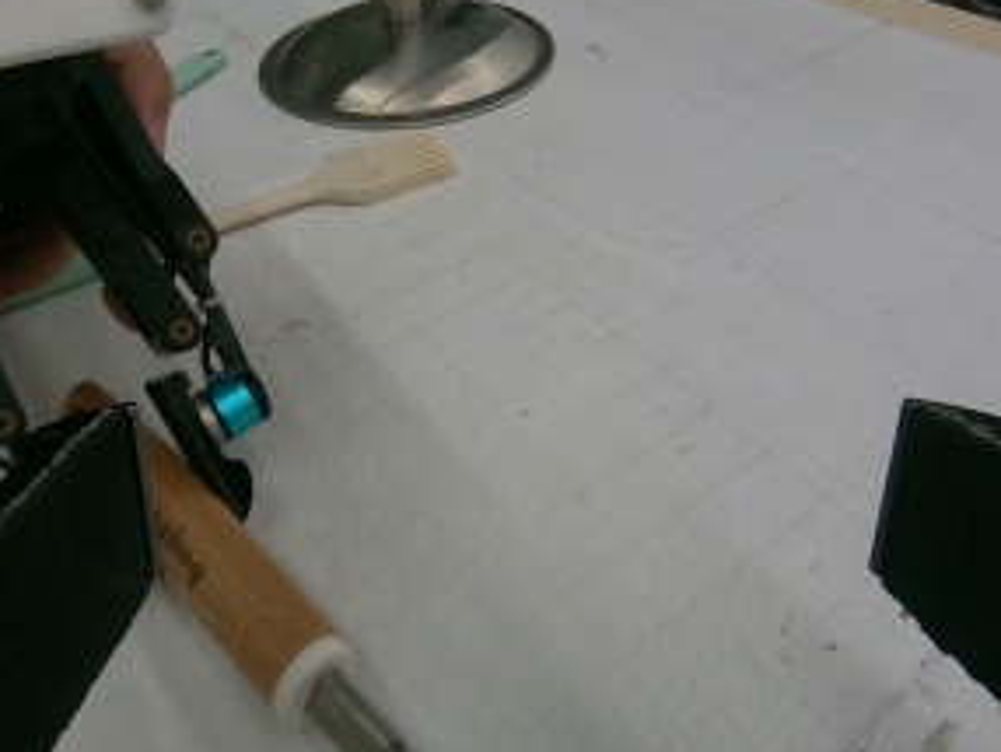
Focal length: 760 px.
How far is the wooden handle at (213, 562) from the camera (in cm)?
15.5
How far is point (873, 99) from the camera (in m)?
0.32
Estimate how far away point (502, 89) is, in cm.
34.5
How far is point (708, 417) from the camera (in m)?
0.21
